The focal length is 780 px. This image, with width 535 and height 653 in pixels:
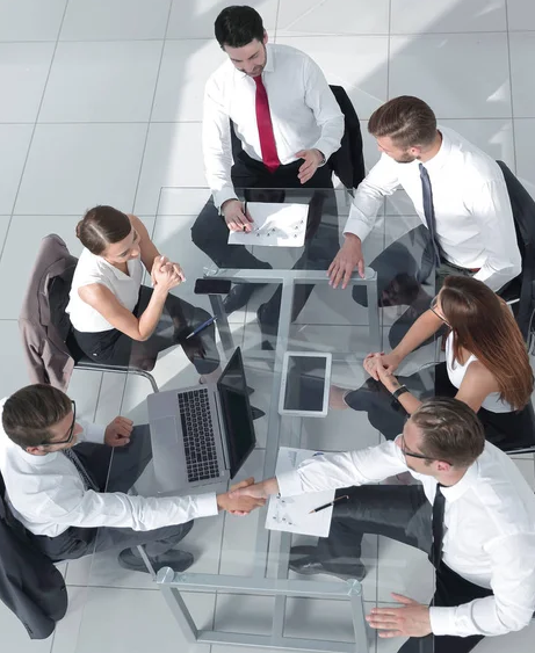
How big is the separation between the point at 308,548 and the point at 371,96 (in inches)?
120

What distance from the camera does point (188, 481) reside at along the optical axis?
251 centimetres

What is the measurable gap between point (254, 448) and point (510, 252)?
45.0 inches

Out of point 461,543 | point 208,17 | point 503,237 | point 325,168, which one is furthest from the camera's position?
point 208,17

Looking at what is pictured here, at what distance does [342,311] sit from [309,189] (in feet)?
1.92

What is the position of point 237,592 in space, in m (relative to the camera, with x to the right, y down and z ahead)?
(-0.09, 0.80, 2.34)

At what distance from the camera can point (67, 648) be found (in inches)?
122

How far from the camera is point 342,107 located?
345 centimetres

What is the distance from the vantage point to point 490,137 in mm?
4252

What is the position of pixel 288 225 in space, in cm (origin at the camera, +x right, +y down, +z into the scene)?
(8, -40, 305)

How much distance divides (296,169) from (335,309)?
3.14 ft

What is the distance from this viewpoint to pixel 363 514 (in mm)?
2324

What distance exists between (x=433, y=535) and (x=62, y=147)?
338 centimetres

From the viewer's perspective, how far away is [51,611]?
2718 millimetres

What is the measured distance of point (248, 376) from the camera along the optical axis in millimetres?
2721

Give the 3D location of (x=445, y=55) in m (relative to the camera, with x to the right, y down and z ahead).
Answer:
(1.06, -1.62, 4.64)

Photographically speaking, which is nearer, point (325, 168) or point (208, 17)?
point (325, 168)

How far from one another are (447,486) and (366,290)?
94cm

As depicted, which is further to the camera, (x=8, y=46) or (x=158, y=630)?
(x=8, y=46)

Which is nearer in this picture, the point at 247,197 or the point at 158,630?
the point at 158,630

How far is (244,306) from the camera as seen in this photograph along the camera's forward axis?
2.92m

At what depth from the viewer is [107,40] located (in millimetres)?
5100

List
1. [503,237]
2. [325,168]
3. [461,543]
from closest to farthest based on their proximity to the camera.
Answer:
[461,543]
[503,237]
[325,168]
